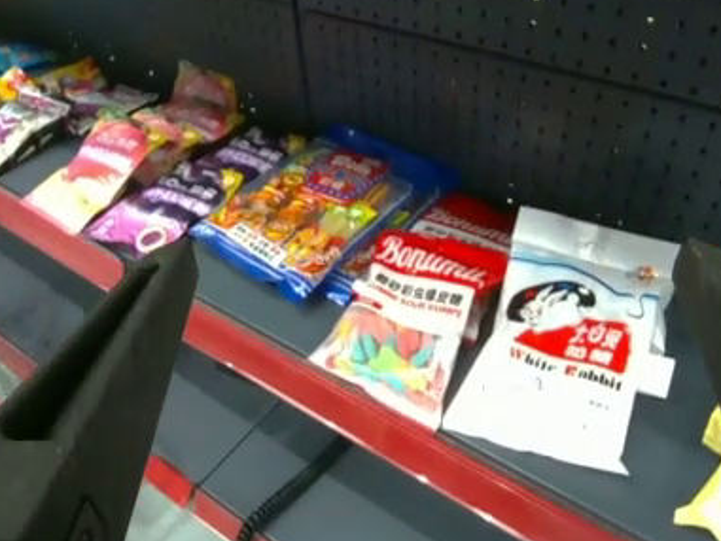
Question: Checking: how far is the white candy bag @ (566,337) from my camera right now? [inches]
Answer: ~19.8 inches.

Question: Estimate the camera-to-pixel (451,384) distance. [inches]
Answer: ~20.3 inches.

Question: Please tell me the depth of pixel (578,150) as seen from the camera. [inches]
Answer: ~24.1 inches.

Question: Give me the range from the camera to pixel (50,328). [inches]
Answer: ~45.9 inches.

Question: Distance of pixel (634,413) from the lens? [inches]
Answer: ~19.4 inches.

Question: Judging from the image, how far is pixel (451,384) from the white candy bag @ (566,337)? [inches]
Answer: ~4.0 inches.

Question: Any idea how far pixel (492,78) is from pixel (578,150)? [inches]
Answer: ~4.4 inches.

